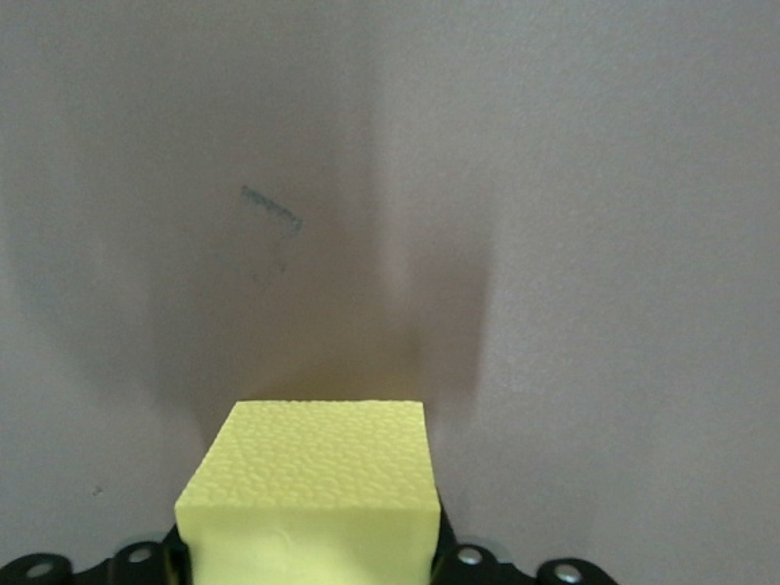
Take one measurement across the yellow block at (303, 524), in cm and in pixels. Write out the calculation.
Real size ≈ 5.9 cm
Edges: (178, 524), (438, 524)
Size in the image = 438 - 178 = 260 px
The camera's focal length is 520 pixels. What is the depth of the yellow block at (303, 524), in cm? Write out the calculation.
Distance = focal length * real size / size in the image = 520 * 5.9 / 260 = 11.8 cm
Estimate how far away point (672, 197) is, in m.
0.144
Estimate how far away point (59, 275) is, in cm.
16.1
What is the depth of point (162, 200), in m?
0.152
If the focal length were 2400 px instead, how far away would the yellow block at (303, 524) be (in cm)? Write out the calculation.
Distance = focal length * real size / size in the image = 2400 * 5.9 / 260 = 54.5 cm
